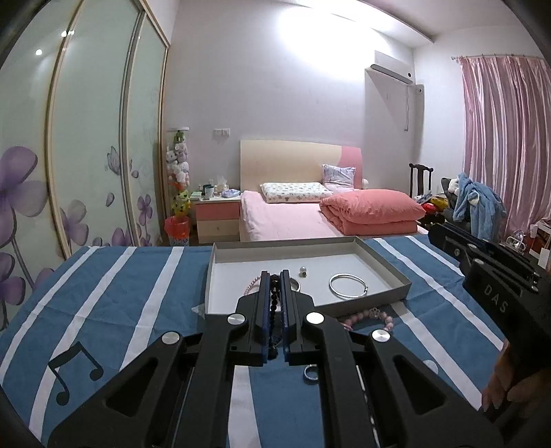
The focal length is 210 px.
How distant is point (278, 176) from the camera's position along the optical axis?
230.9 centimetres

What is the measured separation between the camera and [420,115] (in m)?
2.405

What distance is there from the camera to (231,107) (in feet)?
6.655

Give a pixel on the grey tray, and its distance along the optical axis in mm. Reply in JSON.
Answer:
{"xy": [374, 265], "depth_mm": 405}

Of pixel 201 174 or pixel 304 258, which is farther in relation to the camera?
pixel 201 174

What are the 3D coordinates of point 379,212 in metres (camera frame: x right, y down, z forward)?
(0.696, -0.079, 1.292)

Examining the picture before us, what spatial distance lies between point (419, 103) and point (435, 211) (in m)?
1.847

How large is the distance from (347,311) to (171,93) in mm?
2518

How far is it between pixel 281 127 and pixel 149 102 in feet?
4.753

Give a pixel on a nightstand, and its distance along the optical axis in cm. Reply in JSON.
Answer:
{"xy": [216, 216], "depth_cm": 204.3}

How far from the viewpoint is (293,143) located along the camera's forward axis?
88.46 inches

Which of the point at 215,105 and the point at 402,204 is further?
the point at 215,105

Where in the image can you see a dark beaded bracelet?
[274,303]

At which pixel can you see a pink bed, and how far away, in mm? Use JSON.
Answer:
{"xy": [293, 214], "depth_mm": 1685}

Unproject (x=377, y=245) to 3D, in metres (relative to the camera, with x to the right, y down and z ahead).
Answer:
(0.273, 0.057, 0.520)

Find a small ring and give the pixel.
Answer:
[303,272]

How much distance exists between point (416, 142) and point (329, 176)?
1780 millimetres

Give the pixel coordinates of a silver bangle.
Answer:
(348, 285)

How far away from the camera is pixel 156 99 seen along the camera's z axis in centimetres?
165.4

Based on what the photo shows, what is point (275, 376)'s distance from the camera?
0.191m

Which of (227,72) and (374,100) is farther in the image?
(374,100)

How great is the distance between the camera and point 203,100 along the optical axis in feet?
6.339

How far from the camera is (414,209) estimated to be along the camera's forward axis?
1315 mm
